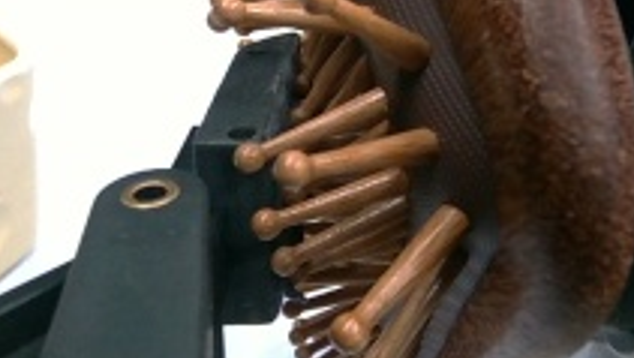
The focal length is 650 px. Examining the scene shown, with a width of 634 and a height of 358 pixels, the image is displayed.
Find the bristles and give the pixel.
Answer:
(332,130)

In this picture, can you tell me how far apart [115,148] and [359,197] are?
0.309m

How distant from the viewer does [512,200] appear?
6.4cm

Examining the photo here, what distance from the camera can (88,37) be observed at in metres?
0.432

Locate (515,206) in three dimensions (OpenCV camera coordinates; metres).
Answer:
(0.020, 0.003, 0.064)

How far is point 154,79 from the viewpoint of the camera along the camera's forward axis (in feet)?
1.368

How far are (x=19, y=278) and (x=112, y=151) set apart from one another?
89mm

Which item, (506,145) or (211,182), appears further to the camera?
(211,182)

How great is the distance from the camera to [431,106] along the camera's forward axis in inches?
2.99

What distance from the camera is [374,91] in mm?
85

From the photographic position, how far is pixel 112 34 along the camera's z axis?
1.443 ft

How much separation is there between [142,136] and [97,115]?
29 millimetres

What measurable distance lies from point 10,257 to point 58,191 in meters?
0.057

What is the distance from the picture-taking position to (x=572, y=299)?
67 millimetres

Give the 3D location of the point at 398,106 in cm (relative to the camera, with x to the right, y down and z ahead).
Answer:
(1.0, -0.9, 8.3)

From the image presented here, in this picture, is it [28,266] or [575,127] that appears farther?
[28,266]

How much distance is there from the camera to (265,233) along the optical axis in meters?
0.085

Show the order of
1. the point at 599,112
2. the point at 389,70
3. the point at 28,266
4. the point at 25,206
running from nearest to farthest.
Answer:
the point at 599,112, the point at 389,70, the point at 25,206, the point at 28,266
